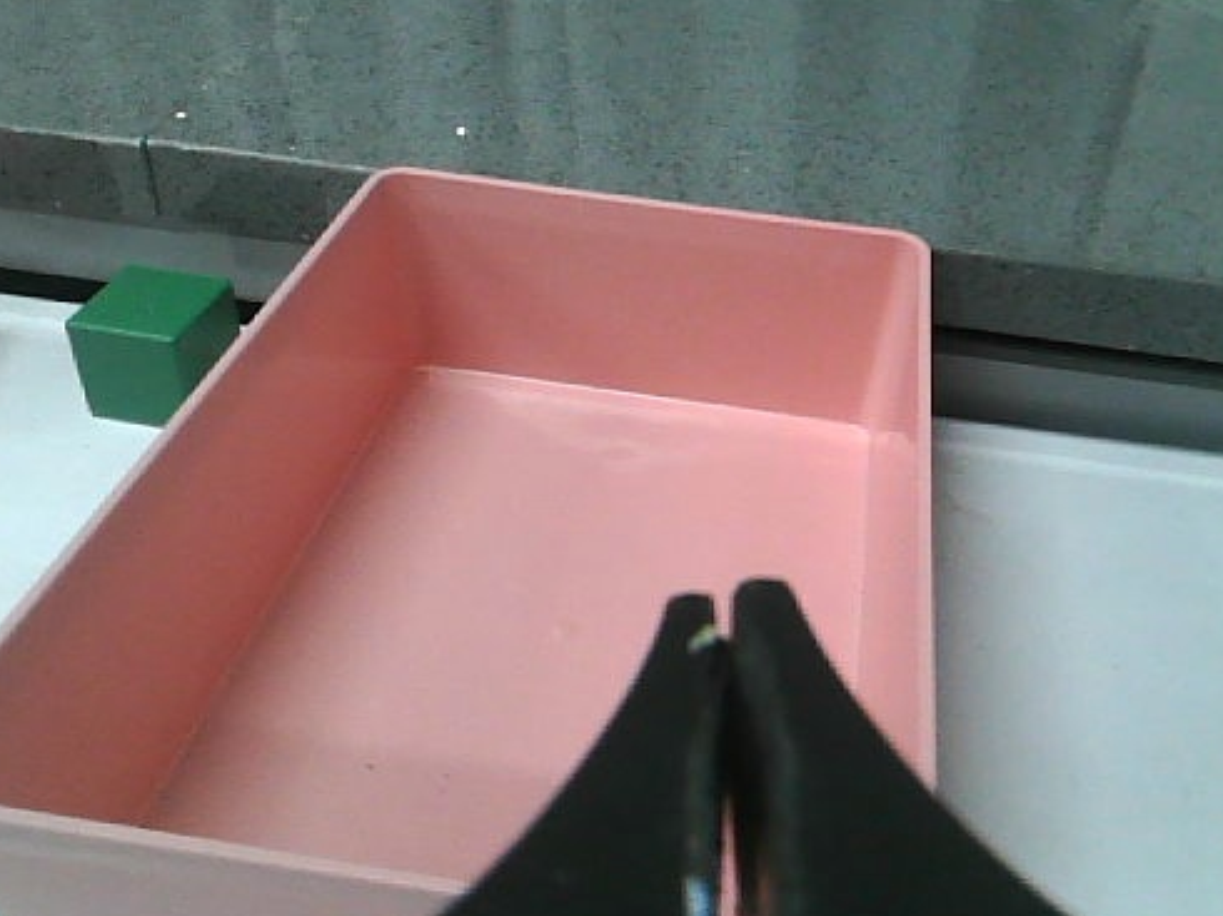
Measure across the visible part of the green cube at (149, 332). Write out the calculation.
Actual size ≈ 6.9 cm
Edges: (90, 404), (197, 275)
Size in the image = √((197 - 90)² + (404 - 275)²) = 168 px
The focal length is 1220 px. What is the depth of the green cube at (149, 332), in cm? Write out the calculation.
Distance = focal length · actual size / size in the image = 1220 · 6.9 / 168 = 50.1 cm
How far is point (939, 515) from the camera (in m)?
0.52
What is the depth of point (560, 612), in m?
0.45
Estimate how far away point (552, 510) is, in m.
0.50
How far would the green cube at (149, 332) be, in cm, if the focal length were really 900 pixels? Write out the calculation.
Distance = focal length · actual size / size in the image = 900 · 6.9 / 168 = 37.0 cm
